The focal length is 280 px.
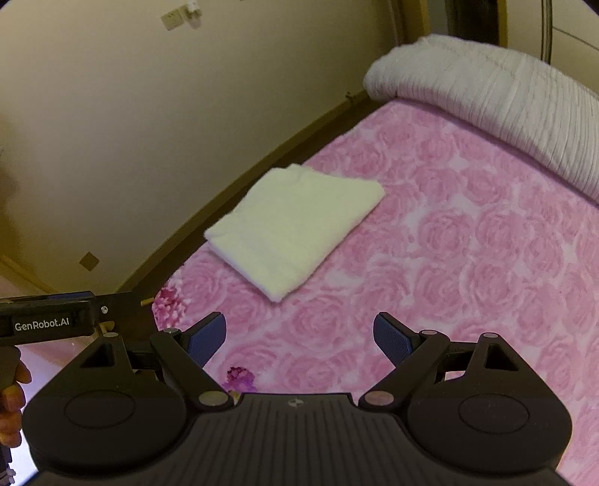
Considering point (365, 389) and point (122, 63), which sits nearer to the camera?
point (365, 389)

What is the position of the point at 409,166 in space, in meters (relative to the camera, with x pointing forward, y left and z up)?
(0.607, -0.267, 0.210)

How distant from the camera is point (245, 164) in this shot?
1.473 m

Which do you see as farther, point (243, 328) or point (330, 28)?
point (330, 28)

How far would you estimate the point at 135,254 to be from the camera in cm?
129.6

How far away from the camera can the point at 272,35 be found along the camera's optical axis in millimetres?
1108

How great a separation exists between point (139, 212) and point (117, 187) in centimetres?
18.0

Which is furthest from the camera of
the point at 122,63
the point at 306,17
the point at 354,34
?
the point at 354,34

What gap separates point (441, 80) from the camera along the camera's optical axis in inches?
23.77

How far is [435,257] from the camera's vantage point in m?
0.481

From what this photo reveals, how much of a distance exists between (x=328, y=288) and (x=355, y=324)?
0.083 m

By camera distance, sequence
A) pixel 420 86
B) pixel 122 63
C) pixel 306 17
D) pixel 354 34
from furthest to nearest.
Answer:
pixel 354 34, pixel 306 17, pixel 122 63, pixel 420 86

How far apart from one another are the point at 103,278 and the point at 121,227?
31.1 centimetres

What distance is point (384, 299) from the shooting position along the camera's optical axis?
1.521 ft

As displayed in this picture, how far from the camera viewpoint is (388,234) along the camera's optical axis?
53.0 centimetres

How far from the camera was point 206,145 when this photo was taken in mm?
1261

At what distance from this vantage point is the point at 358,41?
56.40 inches

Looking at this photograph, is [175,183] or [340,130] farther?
[340,130]

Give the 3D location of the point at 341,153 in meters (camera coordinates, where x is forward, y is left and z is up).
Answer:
(0.674, -0.113, 0.256)

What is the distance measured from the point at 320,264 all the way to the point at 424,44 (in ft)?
2.940

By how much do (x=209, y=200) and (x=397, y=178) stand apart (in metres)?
1.116

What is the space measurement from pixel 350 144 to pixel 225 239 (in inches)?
16.11

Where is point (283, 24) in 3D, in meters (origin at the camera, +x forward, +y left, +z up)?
(1.095, 0.076, 1.203)
